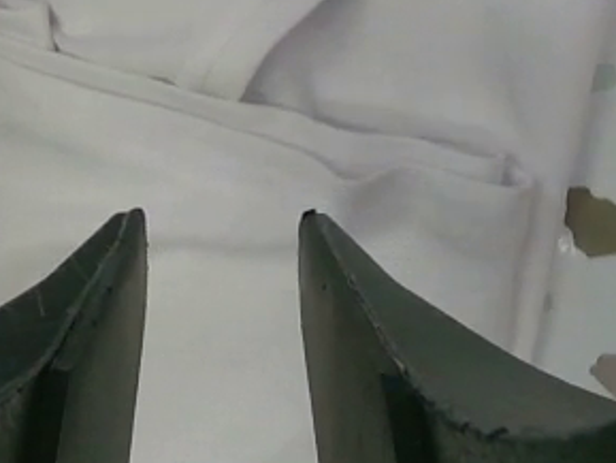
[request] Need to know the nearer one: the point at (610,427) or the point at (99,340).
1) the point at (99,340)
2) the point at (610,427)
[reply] 2)
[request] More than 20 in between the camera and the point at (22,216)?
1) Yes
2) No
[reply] 2)
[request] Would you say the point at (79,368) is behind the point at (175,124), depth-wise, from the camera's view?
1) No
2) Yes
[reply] 1)
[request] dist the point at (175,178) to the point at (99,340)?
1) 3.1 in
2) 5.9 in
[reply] 2)
